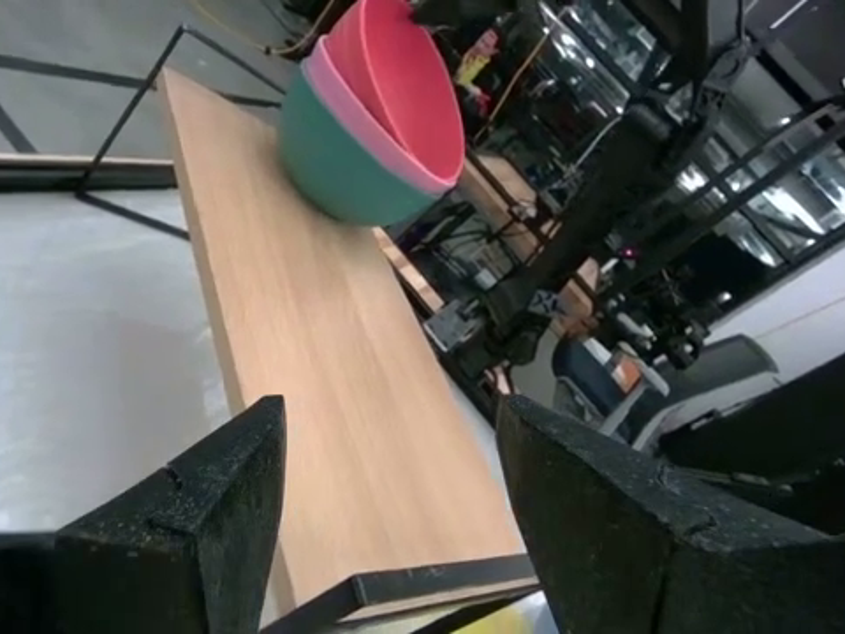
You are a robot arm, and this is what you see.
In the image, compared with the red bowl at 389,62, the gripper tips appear lower.
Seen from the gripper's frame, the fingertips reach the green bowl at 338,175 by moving 1.3 cm left, 1.5 cm up and 32.6 cm forward.
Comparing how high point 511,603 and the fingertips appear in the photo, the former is lower.
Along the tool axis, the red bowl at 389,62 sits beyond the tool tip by 40.7 cm.
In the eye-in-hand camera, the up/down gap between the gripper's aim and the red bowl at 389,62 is 9.6 cm up.
